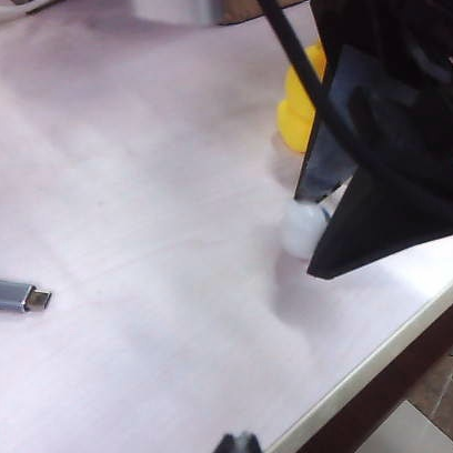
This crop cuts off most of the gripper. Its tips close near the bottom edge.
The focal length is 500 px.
how much further forward from fingertips to the duck at (299, 106) 17.9 cm
Relative to my fingertips, how far to the side is the duck at (299, 106)? Right 1.1 cm
Determine, in the wrist camera frame, whether the TCP must shift up or down to point straight at the duck at (299, 106). Up
